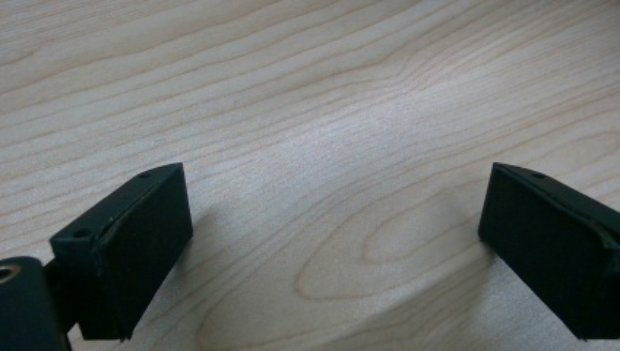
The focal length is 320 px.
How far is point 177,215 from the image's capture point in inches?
3.34

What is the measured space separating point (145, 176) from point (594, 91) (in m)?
0.17

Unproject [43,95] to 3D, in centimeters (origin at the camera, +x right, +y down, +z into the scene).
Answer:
(-10.9, -3.3, 12.9)

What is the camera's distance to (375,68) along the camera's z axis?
0.446 ft

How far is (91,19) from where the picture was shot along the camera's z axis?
14.7cm

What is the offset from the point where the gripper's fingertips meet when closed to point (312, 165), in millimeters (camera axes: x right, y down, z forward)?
(-9, -6, 6)

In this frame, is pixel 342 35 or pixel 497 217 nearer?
pixel 497 217

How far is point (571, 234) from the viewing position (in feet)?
0.20

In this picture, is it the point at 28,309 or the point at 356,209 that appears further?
the point at 356,209

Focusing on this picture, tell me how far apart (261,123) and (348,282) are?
67 millimetres

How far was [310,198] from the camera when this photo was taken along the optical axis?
0.368 feet

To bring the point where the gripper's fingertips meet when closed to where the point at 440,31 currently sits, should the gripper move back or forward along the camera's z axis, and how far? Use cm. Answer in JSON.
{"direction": "forward", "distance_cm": 3.3}

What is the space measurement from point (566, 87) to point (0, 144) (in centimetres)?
22.6

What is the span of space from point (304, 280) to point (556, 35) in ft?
0.51

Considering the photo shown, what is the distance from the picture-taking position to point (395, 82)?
132 millimetres

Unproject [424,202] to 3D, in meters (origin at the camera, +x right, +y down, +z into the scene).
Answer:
(0.040, 0.009, 0.112)

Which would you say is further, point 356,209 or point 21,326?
point 356,209

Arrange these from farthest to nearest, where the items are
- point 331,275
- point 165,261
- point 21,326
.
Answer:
point 331,275
point 165,261
point 21,326

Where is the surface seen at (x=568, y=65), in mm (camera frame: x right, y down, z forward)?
(112, -48, 137)

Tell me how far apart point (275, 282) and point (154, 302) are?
0.04 m

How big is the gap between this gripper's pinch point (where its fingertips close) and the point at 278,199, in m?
0.02

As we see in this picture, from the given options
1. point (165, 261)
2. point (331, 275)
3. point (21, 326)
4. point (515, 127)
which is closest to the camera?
point (21, 326)

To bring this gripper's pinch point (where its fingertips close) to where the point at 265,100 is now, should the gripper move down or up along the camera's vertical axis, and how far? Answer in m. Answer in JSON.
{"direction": "up", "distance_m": 0.032}

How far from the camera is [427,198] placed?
11.3 centimetres

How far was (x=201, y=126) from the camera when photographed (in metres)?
0.12

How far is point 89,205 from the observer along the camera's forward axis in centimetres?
11.0

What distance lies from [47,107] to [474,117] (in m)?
0.17
